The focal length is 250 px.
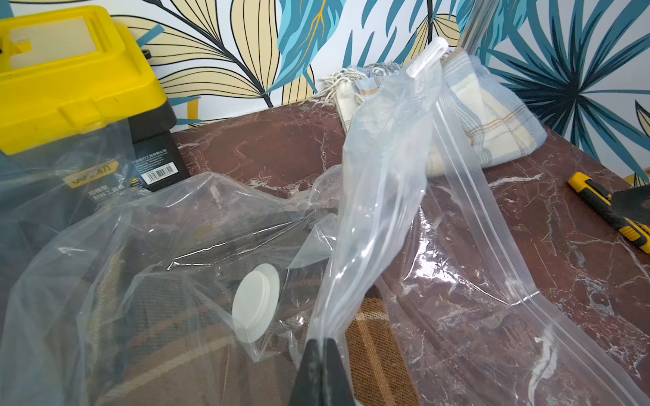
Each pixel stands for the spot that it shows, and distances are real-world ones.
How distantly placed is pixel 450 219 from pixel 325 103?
0.324 m

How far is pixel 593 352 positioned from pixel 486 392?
0.465ft

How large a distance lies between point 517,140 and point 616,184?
6.97 inches

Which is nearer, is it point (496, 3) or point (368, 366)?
point (368, 366)

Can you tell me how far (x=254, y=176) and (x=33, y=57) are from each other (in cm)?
25.3

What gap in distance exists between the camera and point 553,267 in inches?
13.51

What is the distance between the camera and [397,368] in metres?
0.218

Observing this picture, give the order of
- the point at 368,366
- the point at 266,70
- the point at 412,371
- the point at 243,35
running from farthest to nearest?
the point at 266,70 → the point at 243,35 → the point at 412,371 → the point at 368,366

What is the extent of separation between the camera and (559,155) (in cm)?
47.7

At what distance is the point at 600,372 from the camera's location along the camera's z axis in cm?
27.5

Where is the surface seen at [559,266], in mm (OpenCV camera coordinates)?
(318, 81, 345)

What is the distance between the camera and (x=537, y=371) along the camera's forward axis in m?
0.271

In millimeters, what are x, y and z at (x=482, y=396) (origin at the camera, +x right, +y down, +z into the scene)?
(160, 184, 255)

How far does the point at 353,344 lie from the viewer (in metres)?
0.226

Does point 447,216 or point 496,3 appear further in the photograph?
point 496,3

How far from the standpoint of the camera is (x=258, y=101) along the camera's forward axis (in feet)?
1.702

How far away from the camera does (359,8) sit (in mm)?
490
